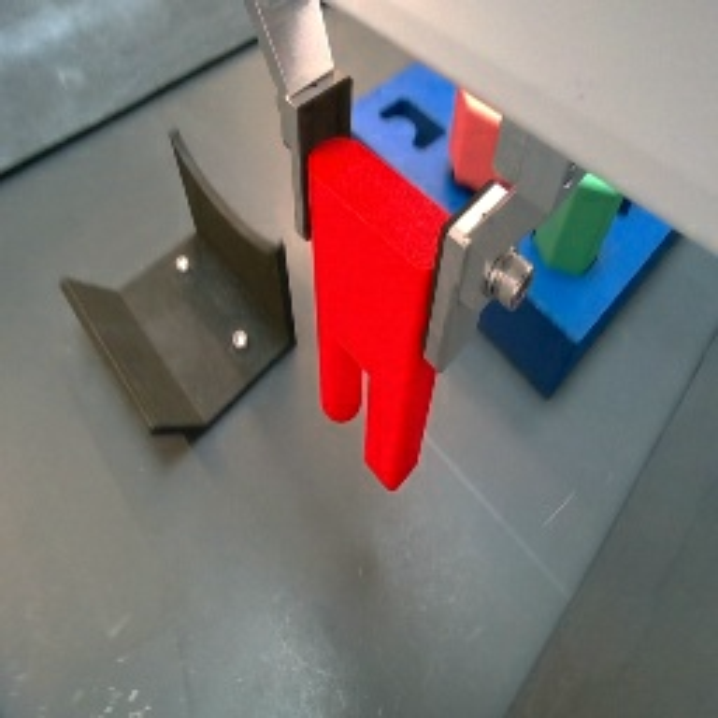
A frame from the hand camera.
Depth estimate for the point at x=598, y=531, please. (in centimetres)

26.0 cm

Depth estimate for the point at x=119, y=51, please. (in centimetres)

43.2 cm

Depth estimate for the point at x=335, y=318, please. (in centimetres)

16.6 cm

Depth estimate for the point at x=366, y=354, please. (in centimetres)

16.0 cm

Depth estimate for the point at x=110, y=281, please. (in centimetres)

34.3 cm

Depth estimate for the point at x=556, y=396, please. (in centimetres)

30.0 cm

